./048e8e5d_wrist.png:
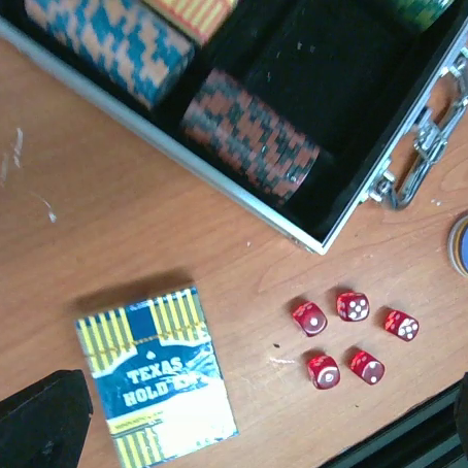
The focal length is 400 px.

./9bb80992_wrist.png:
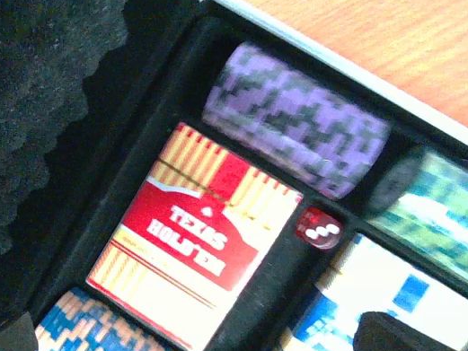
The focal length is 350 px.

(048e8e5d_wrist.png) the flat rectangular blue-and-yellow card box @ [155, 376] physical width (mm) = 64
